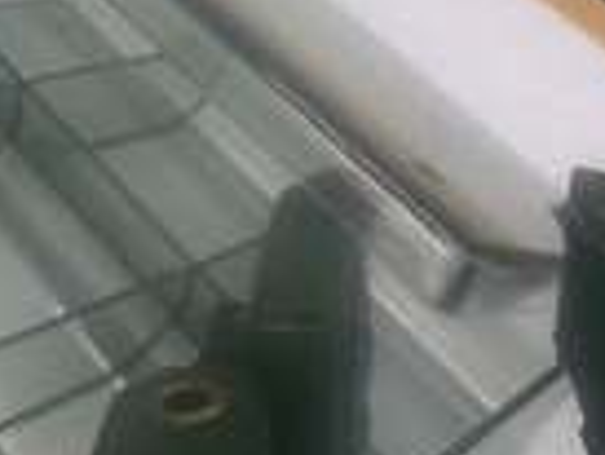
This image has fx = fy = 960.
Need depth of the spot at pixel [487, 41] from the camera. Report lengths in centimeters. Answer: 35.8 cm
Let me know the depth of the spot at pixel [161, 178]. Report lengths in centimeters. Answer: 23.6 cm
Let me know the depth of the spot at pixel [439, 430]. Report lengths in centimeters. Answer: 20.6 cm
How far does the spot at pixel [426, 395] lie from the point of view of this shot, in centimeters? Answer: 21.2 cm
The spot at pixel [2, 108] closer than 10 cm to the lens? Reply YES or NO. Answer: NO
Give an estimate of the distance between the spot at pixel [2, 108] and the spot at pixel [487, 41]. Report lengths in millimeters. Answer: 202 mm
